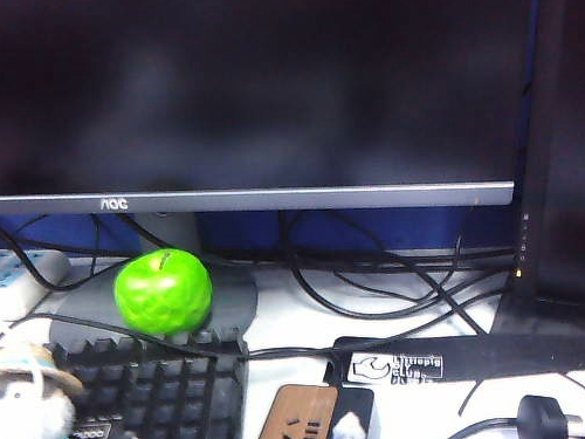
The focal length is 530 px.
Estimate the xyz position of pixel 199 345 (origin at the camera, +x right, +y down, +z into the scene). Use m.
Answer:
(-0.071, 0.097, 0.405)

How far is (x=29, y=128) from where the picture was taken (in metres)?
0.418

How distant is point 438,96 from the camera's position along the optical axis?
377 mm

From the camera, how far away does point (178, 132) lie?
40.7cm

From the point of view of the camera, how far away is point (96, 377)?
0.387 m

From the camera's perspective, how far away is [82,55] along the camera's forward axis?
0.391 metres

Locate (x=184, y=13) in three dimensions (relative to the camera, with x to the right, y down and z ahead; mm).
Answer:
(-75, -143, 372)

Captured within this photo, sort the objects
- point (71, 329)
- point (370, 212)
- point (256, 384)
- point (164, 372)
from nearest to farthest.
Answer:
point (164, 372), point (256, 384), point (71, 329), point (370, 212)

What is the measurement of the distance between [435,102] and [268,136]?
12.3 centimetres

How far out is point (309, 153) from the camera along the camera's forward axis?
402mm

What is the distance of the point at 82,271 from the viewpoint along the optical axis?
60.4 centimetres

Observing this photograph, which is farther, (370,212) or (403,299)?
(370,212)

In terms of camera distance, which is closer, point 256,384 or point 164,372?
point 164,372

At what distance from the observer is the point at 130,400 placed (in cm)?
36.8

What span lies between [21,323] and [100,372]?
183 mm

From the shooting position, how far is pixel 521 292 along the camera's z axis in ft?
1.488

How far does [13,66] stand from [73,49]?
0.166 ft

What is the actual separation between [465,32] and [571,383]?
26.2 centimetres

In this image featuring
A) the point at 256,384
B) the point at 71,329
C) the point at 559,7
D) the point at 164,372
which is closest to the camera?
the point at 559,7

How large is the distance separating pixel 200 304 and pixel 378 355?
0.511ft

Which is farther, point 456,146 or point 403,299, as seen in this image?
point 403,299

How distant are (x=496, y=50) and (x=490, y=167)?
82 mm

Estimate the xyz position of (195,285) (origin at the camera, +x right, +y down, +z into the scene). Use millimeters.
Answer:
(-81, 55, 444)
